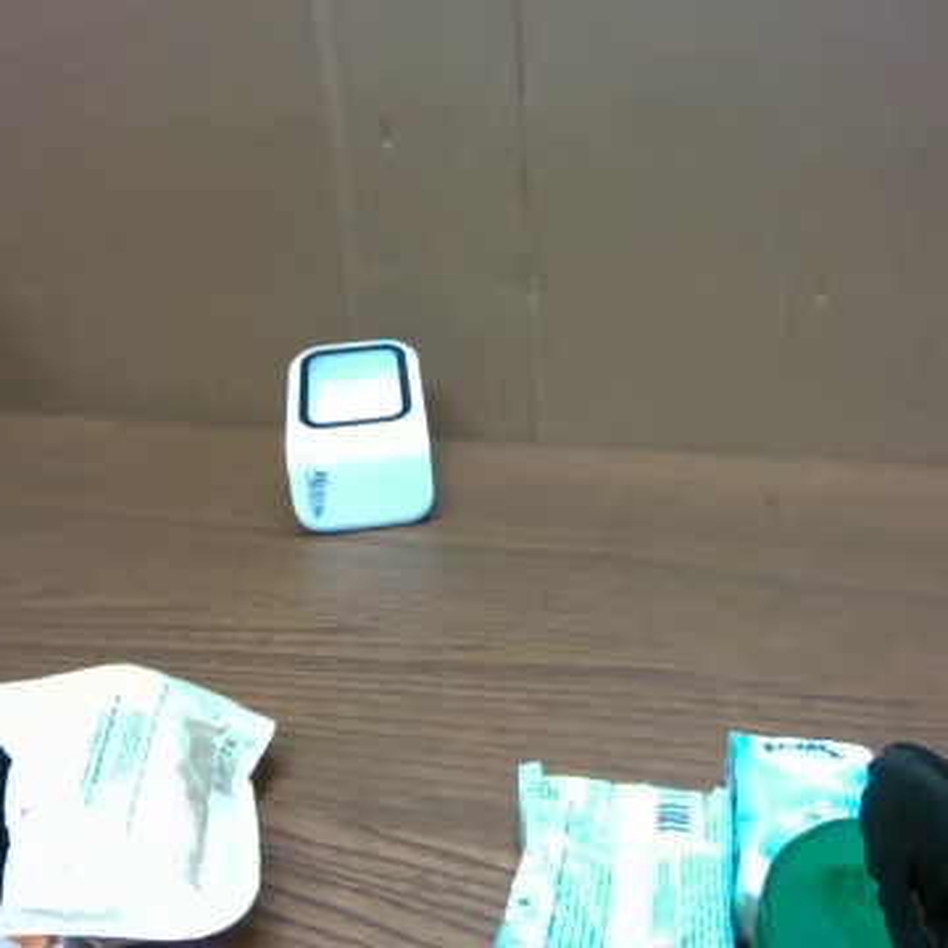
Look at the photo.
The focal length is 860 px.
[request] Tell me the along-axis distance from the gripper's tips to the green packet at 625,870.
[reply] 12.4 cm
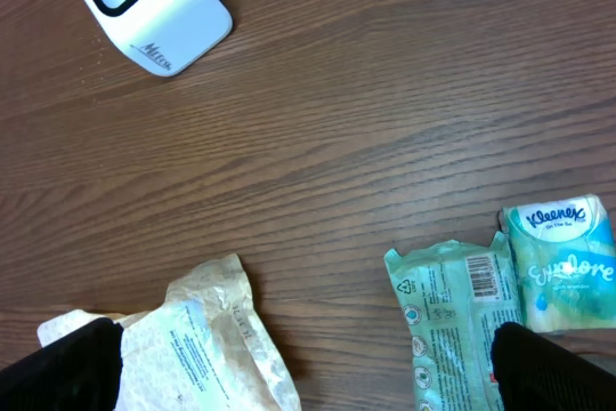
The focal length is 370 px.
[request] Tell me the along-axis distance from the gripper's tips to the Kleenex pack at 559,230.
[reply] 11.4 cm
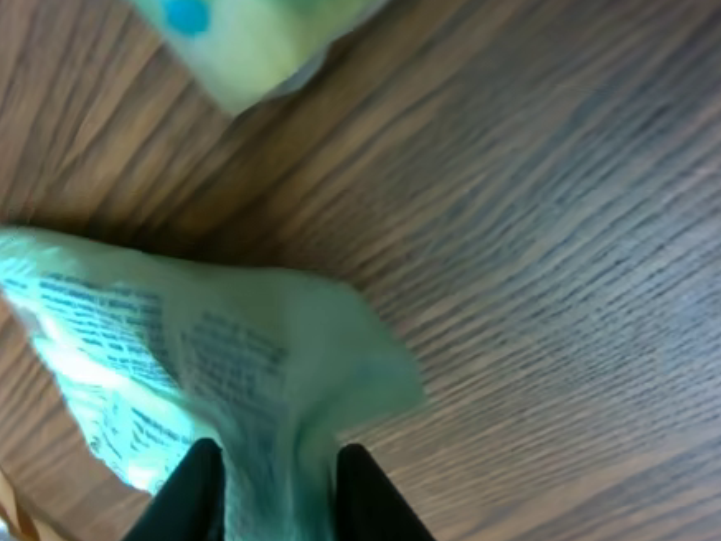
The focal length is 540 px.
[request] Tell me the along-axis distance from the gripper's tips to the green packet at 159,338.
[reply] 2.7 cm
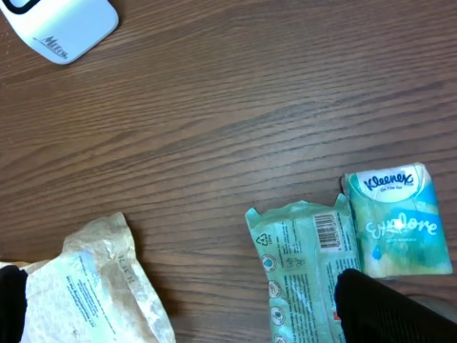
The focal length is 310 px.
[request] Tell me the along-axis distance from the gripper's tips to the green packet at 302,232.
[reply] 12.0 cm
